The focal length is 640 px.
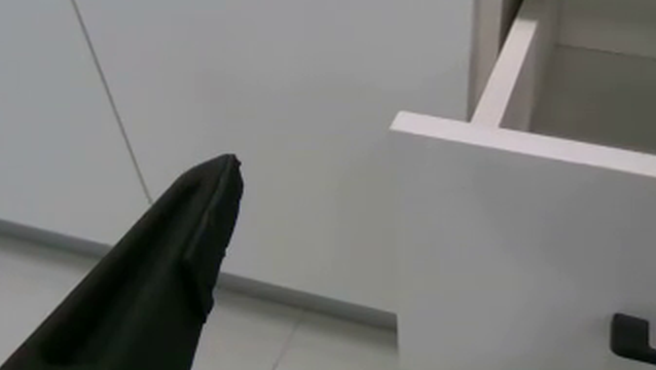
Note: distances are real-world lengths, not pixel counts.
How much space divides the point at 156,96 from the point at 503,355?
0.440m

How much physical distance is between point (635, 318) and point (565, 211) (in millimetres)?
84

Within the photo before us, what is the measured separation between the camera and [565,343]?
0.373 m

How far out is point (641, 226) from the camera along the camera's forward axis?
11.92 inches

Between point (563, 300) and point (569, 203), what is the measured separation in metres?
0.071

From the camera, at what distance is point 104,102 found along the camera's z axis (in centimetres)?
70.9

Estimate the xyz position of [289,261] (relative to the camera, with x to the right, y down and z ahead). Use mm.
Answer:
(-43, 89, 754)

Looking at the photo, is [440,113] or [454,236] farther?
[440,113]

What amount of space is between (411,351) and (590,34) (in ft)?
1.417

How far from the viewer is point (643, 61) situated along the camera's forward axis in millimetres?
653

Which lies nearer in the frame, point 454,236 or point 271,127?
point 454,236

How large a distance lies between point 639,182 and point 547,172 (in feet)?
0.146

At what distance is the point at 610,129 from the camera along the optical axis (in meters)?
0.589

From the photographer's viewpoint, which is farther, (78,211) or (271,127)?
(78,211)

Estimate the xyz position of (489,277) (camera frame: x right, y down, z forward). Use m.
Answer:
(0.094, 0.054, 0.364)

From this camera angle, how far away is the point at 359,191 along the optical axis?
2.124 feet

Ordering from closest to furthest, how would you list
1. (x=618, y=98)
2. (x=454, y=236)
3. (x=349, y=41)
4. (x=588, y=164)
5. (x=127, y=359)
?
(x=127, y=359)
(x=588, y=164)
(x=454, y=236)
(x=349, y=41)
(x=618, y=98)

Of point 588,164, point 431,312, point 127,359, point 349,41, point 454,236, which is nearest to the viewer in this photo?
point 127,359

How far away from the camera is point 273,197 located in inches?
27.47

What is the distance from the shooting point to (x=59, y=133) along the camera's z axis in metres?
0.768

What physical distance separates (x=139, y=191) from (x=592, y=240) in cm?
57.7

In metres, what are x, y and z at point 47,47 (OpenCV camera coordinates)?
(-0.272, -0.134, 0.693)

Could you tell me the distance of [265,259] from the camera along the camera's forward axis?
76.6cm
